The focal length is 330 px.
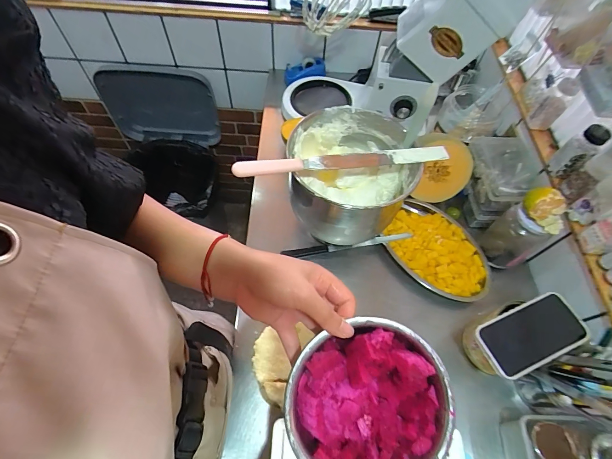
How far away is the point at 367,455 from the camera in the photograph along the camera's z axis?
306mm

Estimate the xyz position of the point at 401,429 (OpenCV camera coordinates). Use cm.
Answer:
(9.1, 19.2, 31.4)

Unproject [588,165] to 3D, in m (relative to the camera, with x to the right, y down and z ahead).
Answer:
(0.516, -0.117, 0.597)

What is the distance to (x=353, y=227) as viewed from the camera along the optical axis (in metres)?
0.567

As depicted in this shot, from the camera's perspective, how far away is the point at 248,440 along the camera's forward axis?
1.706ft

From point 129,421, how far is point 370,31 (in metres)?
1.027

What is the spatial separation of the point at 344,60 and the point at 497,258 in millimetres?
740

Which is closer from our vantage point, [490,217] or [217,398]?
[217,398]

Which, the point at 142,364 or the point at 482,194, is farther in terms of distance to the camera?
the point at 482,194

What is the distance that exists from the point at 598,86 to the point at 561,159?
14.8cm

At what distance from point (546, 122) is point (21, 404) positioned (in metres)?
0.913

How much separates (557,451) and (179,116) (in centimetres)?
127.4

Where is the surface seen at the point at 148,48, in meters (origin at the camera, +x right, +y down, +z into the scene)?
(-0.462, -0.530, 0.959)

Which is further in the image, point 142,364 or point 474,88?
point 474,88

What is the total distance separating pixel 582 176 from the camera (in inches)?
23.66

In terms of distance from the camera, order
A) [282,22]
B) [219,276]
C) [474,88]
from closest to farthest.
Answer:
1. [219,276]
2. [474,88]
3. [282,22]

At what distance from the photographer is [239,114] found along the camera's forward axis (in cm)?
114.7

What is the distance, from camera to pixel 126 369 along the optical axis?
205 millimetres

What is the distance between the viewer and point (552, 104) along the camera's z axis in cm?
68.5

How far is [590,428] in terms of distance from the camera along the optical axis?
47.9cm

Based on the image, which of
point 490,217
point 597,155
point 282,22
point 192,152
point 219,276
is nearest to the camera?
point 219,276

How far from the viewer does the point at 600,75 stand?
0.519 metres

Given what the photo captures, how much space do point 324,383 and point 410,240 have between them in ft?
1.461
